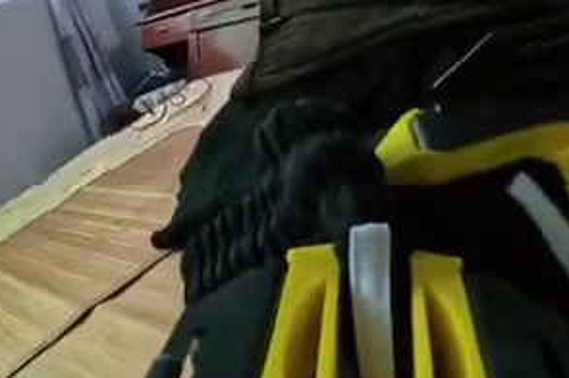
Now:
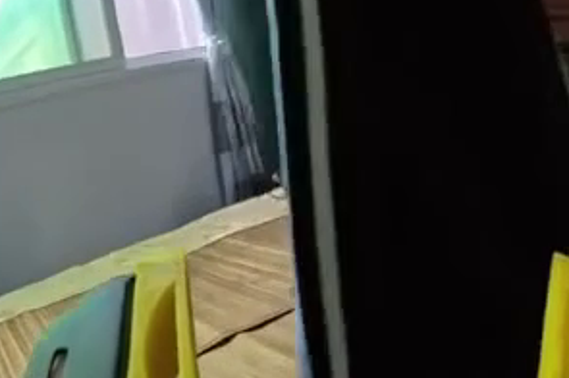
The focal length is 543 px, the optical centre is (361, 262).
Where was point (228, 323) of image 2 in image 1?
[87, 292]
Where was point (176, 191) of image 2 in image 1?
[37, 142]
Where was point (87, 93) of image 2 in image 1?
out of view
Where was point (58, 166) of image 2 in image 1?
out of view
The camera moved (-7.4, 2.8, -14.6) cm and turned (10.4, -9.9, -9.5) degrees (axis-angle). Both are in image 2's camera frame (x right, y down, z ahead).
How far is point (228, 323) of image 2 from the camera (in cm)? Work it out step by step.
Same point in image 1: (87, 292)
Lens distortion: too large to triangulate
Depth by eye ≈ 112.0 cm
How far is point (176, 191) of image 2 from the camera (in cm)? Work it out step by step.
Same point in image 1: (37, 142)
Lens distortion: too large to triangulate
Depth by eye ≈ 276.4 cm
